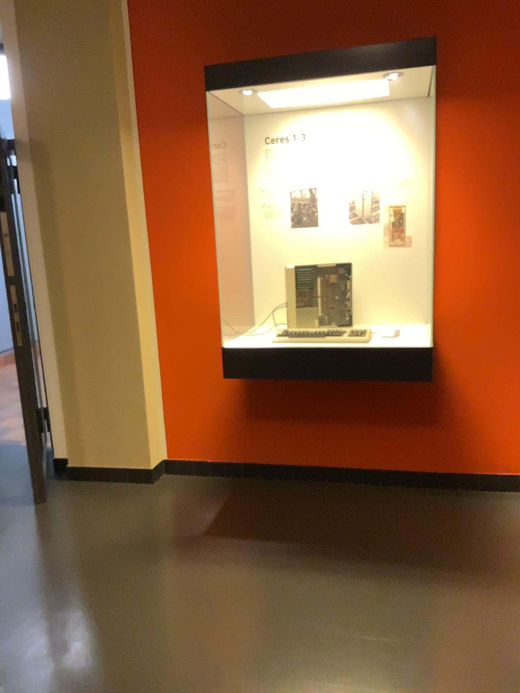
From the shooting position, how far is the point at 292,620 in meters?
2.09

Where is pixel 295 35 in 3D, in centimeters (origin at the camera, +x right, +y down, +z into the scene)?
(18, -150, 286)

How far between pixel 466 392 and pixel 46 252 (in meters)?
2.46

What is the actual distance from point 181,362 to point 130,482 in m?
0.77

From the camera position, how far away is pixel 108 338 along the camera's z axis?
3.27 meters

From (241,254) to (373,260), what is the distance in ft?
3.08

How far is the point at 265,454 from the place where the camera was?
10.9ft

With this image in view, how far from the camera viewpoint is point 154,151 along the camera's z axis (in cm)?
316

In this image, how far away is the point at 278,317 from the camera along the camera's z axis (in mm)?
3035

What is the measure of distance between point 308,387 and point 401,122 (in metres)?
1.41

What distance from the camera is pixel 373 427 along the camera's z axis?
10.3ft

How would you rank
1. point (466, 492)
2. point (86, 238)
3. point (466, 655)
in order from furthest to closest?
point (86, 238) > point (466, 492) > point (466, 655)

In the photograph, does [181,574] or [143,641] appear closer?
[143,641]

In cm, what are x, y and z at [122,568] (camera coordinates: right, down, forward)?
(-59, 98, 247)

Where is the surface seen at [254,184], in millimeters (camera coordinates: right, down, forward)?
(-22, -813, 3031)

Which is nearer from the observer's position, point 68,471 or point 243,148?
point 243,148

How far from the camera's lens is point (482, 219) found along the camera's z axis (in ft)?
9.22

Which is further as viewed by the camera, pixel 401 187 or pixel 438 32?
pixel 438 32

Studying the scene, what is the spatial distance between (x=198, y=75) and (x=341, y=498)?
2.32 meters

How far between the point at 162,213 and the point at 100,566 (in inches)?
72.1

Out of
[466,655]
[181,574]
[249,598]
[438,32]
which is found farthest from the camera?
[438,32]

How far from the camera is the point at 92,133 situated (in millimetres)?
3061

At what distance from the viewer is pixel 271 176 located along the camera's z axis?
9.82 feet
